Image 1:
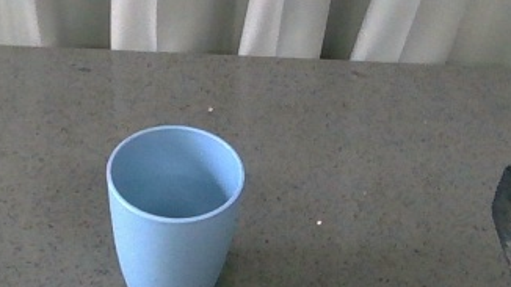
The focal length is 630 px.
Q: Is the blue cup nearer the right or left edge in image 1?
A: Left.
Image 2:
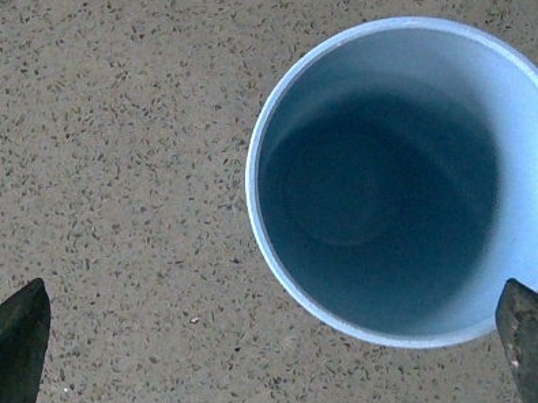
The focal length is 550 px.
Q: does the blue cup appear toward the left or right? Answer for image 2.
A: Right.
